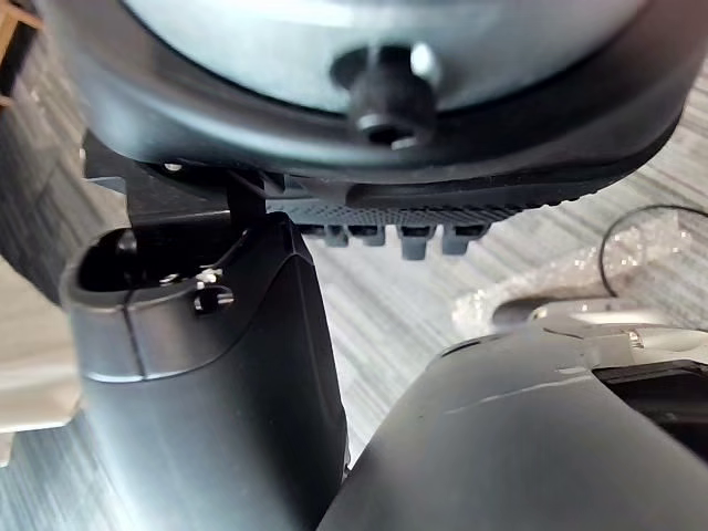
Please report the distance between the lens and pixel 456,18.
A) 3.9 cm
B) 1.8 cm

A) 3.9 cm

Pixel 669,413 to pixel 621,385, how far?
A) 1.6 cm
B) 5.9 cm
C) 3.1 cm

A) 1.6 cm

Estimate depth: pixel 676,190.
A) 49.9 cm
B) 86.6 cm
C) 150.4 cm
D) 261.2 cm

A) 49.9 cm

